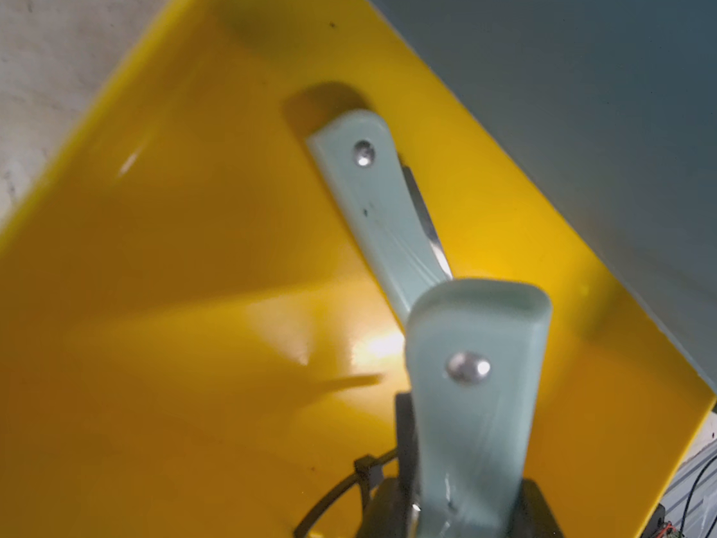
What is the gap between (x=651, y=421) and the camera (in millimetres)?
153

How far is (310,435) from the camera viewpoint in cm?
17.6

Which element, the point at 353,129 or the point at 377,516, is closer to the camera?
the point at 377,516

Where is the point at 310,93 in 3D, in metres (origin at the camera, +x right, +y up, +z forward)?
(-0.014, 0.052, 0.139)

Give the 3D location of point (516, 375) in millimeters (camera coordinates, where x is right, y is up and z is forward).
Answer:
(25, -16, 66)

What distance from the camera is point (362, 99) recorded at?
143mm

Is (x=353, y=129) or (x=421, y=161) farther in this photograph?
(x=421, y=161)

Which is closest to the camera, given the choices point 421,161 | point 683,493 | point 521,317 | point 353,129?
point 521,317

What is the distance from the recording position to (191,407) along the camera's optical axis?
0.16m

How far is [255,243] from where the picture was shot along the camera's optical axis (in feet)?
0.50

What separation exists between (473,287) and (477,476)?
3.3cm

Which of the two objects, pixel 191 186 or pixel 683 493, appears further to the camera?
pixel 683 493

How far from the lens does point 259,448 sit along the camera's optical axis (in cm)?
17.2

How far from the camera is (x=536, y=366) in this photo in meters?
0.07

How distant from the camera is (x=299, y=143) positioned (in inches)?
5.65

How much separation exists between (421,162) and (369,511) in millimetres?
106

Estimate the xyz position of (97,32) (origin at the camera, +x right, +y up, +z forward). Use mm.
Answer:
(-88, 78, 167)

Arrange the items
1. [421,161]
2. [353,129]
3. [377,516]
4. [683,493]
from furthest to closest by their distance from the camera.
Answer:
[683,493] → [421,161] → [353,129] → [377,516]

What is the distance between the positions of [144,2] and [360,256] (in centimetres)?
11.6

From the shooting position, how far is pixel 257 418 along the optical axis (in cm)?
16.8

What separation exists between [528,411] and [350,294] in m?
0.10

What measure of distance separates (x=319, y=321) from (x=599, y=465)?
125mm

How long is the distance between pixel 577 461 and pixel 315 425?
11.0 cm
